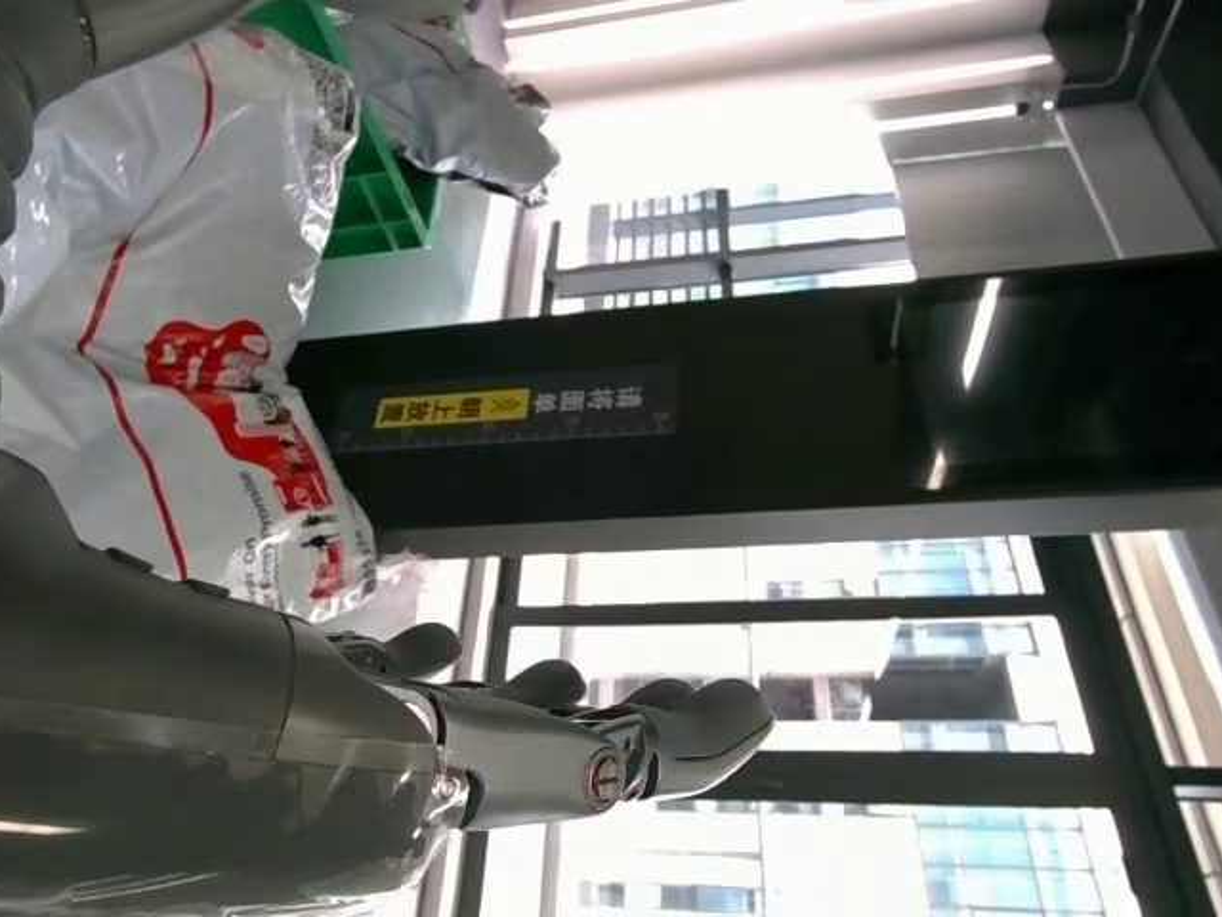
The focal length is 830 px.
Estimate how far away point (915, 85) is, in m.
3.898
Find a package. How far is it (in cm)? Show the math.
Location: (449, 113)
Opposite edges: (404, 158), (484, 65)
Size in pixels = sqrt((484 - 404)^2 + (158 - 65)^2) = 123 px
Physical size: about 9.9 cm
Depth = focal length * physical size / size in pixels = 830 * 9.9 / 123 = 66.8 cm
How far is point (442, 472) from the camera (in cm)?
45.9
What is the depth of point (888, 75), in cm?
392.5
